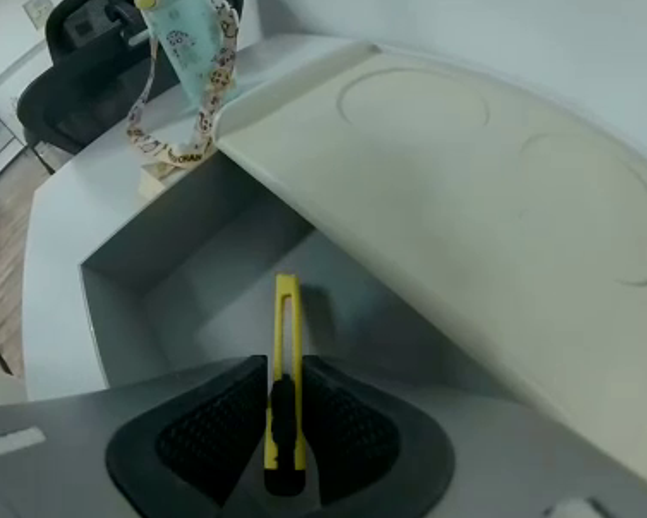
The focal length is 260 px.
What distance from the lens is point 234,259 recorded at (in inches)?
6.47

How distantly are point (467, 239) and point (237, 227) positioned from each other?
0.469ft

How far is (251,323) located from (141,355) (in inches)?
2.51

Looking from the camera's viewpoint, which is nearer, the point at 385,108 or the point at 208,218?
the point at 385,108

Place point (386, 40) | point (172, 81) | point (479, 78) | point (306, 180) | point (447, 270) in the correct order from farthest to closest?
point (172, 81) → point (386, 40) → point (479, 78) → point (306, 180) → point (447, 270)

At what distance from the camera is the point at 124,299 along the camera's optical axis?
0.14 metres

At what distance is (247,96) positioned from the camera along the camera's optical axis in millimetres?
120

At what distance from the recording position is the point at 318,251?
6.40 inches

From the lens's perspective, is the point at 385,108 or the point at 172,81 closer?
the point at 385,108

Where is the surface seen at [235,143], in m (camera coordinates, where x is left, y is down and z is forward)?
(0.044, -0.060, 0.119)

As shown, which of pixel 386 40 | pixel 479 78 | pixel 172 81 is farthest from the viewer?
pixel 172 81

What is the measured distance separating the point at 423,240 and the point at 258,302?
0.338ft

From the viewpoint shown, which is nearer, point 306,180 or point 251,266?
point 306,180

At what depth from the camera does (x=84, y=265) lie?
10.9 centimetres

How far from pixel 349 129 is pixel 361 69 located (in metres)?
0.07

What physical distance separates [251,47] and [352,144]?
1.642 ft

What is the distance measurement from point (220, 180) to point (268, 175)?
5.5cm

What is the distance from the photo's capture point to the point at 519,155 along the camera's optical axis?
0.10m

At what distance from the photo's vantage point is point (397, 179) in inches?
3.84

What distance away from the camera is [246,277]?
0.521ft

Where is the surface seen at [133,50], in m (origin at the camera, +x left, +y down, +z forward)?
(0.300, -0.336, 0.266)

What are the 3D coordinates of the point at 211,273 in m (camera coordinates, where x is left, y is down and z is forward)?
(0.074, 0.011, 0.161)

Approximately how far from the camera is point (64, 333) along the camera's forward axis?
0.512 feet
